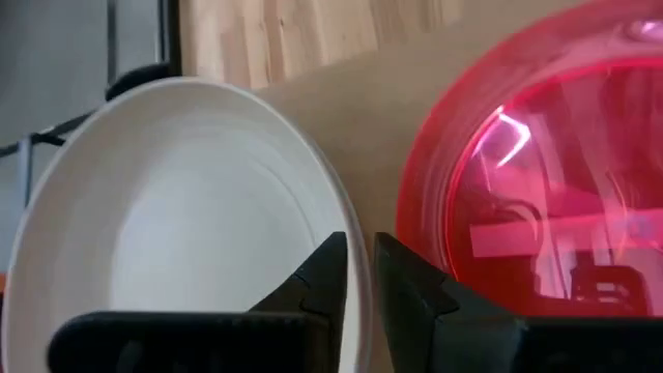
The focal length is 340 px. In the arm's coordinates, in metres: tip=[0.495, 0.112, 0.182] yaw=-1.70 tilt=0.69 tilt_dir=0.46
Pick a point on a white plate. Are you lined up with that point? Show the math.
White plate: at (190, 201)
Going straight down, the gripper lands at: (394, 250)
Gap right in the image: about -0.116 m
Gap up in the image: about 0.029 m
Image right, in the arm's axes = (cos(yaw), sin(yaw)) = (cos(-1.70), sin(-1.70)) = (-0.129, -0.992)
Image up, in the arm's axes = (-sin(yaw), cos(yaw)) = (0.992, -0.129)
Move = gap right * image right + gap up * image up = -0.116 * (-0.129, -0.992) + 0.029 * (0.992, -0.129) = (0.044, 0.111) m
New position = tip + move = (0.495, 0.112) + (0.044, 0.111) = (0.539, 0.223) m
Length of the move = sqrt(0.044^2 + 0.111^2) = 0.119 m
Lined up (within 0.02 m)? 0.119 >= 0.02, so no
